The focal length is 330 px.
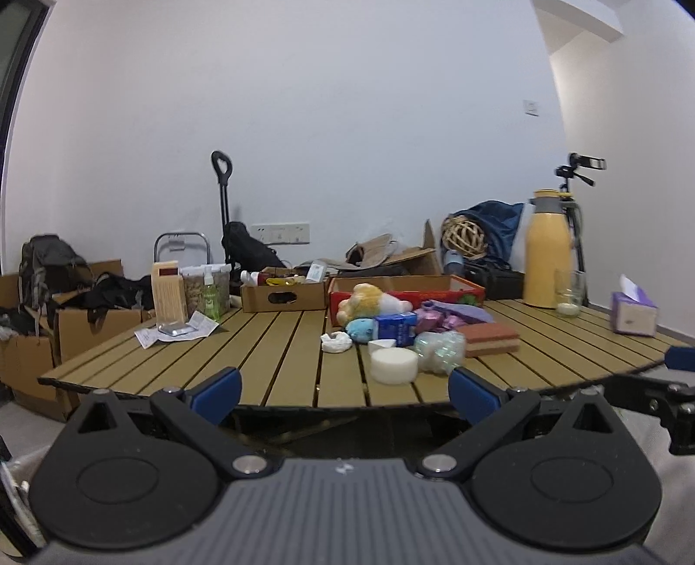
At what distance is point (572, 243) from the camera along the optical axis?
69.9 cm

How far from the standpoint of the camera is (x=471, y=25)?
1.233m

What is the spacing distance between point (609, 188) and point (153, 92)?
125.99 inches

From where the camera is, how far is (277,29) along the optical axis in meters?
1.219

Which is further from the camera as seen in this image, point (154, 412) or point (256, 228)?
point (256, 228)

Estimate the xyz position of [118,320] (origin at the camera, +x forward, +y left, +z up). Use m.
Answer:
(0.777, 0.666, -0.090)

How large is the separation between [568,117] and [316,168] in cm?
265.6

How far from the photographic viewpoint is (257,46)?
123.1 cm

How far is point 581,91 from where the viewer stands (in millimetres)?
1954

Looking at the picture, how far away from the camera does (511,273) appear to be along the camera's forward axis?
1073mm

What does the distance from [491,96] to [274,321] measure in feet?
4.940

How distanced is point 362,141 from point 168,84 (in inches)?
41.93

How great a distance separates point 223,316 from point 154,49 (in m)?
1.635

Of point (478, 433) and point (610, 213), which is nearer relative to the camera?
point (478, 433)

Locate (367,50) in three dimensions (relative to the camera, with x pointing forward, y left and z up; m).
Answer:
(1.260, -0.104, 1.164)

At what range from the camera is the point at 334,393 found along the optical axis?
0.373 metres

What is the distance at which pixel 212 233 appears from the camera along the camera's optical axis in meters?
1.371

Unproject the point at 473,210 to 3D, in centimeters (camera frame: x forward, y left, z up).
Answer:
(128.2, -54.7, 33.8)

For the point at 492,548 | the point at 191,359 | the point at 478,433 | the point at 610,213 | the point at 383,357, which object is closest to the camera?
the point at 492,548

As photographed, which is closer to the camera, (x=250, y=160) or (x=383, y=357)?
(x=383, y=357)

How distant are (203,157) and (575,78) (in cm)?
323.6

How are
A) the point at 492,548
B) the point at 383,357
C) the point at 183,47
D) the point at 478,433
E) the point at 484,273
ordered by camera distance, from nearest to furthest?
the point at 492,548, the point at 478,433, the point at 383,357, the point at 484,273, the point at 183,47

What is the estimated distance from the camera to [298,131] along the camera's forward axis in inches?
51.98
